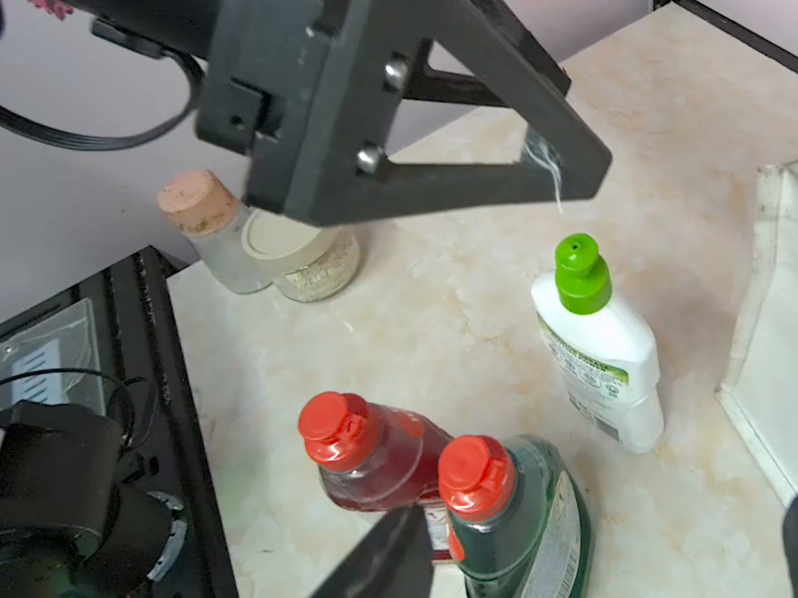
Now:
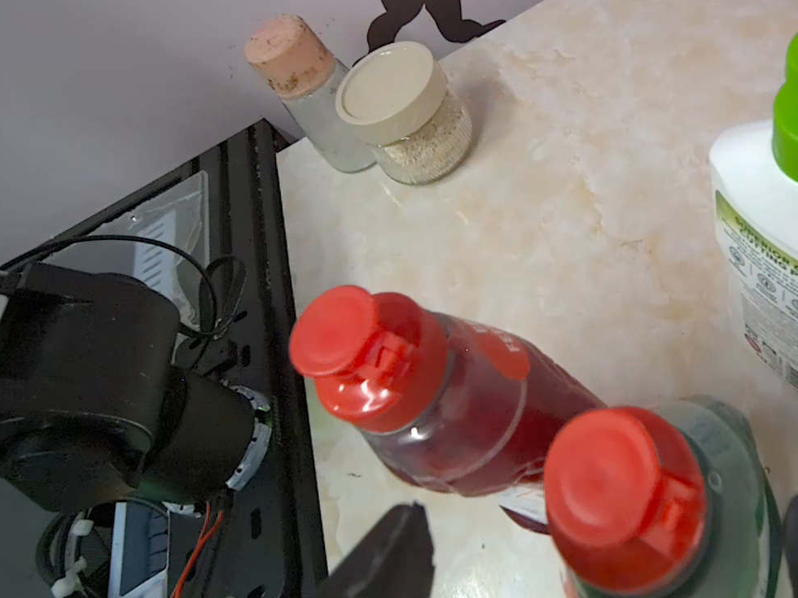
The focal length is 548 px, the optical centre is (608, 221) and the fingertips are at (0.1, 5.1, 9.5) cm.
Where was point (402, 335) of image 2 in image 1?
[359, 414]
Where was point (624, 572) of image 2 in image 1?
[473, 502]
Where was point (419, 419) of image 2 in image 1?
[361, 465]
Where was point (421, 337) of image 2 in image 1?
[368, 415]
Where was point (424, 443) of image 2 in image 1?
[363, 479]
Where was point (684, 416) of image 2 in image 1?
[512, 443]
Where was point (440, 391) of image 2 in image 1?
[375, 448]
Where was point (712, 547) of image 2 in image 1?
[519, 496]
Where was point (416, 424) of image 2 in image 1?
[358, 468]
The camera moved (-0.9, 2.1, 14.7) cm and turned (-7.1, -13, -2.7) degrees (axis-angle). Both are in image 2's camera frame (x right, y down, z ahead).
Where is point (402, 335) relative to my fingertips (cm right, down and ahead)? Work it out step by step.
Same point in image 1: (359, 414)
Lens distortion: small
With the camera's turn undone = (359, 414) rotated by (7.1, 13, 2.7) degrees = (496, 322)
Shift in x = 496 - 402 = 94 px
Pixels from centre = 496 - 608 = -112 px
Depth = (focal length * move right - pixels from centre * move ahead) / shift = (548 * (-0.9) - (-112) * 14.7) / 94 = (-493.2 - (-1646.4)) / 94 = 1153.2 / 94 = 12.3 cm
Right of the camera ~ -4.6 cm
Down from the camera ~ 2.4 cm
From the fingertips = (right, down, depth) - fingertips = (-4.6, 2.4, 12.3) - (0.1, 5.1, 9.5) = (-4.7, -2.7, 2.8) cm
Between the fingers? no
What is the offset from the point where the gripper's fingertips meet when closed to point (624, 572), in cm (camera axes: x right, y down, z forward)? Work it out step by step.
Same point in image 1: (473, 502)
Lens distortion: small, but non-square pixels can throw off triangulation
Estimated depth ~ 9.6 cm
Right of the camera ~ 0.3 cm
Down from the camera ~ 5.7 cm
From the fingertips = (right, down, depth) - fingertips = (0.3, 5.7, 9.6) - (0.1, 5.1, 9.5) = (0.2, 0.6, 0.1) cm
Between the fingers? yes
